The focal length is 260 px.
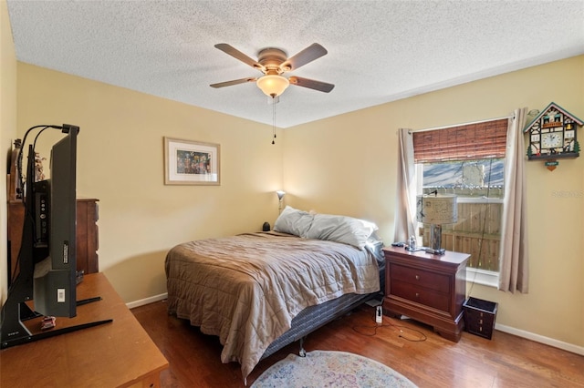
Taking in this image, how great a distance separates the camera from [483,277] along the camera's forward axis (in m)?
2.65

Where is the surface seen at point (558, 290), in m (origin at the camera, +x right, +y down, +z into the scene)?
(2.25, 0.81, 2.23)

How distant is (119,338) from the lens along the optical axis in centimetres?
103

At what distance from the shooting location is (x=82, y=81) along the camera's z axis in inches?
103

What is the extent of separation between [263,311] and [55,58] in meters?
2.71

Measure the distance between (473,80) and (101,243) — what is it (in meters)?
4.10

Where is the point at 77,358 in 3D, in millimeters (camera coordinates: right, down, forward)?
(-743, 570, 915)

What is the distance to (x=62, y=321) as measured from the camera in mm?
1163

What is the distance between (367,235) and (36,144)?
10.9ft

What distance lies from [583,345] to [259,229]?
11.8ft

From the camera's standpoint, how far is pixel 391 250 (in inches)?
107

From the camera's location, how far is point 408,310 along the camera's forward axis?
2.60 metres

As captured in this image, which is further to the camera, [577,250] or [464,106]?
[464,106]

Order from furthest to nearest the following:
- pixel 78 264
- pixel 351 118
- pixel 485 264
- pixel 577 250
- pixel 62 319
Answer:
1. pixel 351 118
2. pixel 485 264
3. pixel 577 250
4. pixel 78 264
5. pixel 62 319

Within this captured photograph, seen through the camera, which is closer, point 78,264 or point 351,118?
point 78,264

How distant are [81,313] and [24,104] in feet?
7.25

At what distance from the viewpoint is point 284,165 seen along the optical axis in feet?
15.1

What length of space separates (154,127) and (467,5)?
10.1ft

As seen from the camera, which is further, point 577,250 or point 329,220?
point 329,220

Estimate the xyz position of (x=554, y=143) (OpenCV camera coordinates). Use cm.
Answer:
(217, -42, 219)

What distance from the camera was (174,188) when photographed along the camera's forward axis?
129 inches

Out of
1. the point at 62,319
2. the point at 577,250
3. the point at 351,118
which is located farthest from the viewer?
the point at 351,118

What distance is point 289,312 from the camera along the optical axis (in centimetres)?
200
